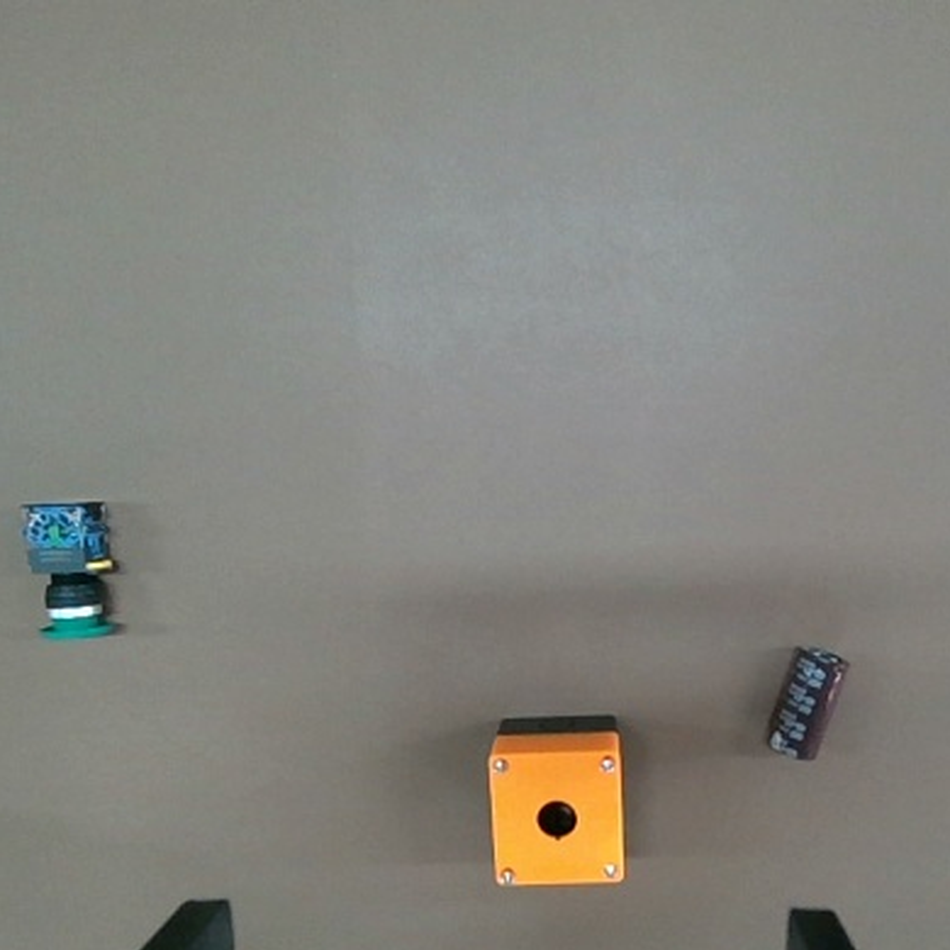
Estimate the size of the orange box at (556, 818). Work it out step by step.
Physical size ≈ 9.2 cm
Edge pixels: (554, 720), (558, 883)
Size in the image = √((558 − 554)² + (883 − 720)²) = 163 px
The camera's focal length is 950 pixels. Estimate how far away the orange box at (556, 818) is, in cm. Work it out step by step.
Depth = focal length × physical size ÷ size in the image = 950 × 9.2 ÷ 163 = 53.6 cm
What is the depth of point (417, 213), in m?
0.517
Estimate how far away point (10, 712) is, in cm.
57.7
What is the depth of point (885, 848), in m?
0.587
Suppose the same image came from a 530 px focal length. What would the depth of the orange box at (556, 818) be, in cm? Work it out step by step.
Depth = focal length × physical size ÷ size in the image = 530 × 9.2 ÷ 163 = 29.9 cm
